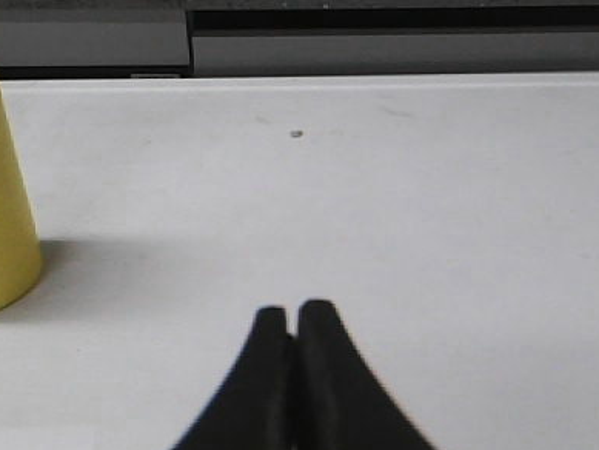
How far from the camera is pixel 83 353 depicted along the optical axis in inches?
13.41

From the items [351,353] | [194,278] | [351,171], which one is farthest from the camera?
[351,171]

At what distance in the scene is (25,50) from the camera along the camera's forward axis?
0.572m

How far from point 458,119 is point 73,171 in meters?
0.256

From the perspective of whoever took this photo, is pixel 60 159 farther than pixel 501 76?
No

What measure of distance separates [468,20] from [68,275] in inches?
14.03

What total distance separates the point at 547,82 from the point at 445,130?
109mm

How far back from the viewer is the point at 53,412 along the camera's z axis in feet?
1.033

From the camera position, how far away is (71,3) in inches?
21.11

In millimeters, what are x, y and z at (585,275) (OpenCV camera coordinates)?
(141, 24, 380)

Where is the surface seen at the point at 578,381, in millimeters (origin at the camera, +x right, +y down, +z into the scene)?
(115, 64, 324)

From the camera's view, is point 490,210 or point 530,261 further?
point 490,210

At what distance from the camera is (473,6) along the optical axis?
1.764 feet

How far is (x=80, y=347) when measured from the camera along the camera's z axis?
0.344m

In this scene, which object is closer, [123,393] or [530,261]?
[123,393]

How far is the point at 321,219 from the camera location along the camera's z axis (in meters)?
0.423

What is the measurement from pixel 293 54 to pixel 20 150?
213 millimetres

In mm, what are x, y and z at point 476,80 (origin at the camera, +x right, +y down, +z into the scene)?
(133, -108, 563)

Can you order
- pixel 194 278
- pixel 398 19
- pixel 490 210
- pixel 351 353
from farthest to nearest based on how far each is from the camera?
pixel 398 19 → pixel 490 210 → pixel 194 278 → pixel 351 353

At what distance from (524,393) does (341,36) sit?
0.332 m

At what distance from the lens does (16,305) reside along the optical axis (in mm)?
366

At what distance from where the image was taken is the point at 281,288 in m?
0.375

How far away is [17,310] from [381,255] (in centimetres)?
18.0
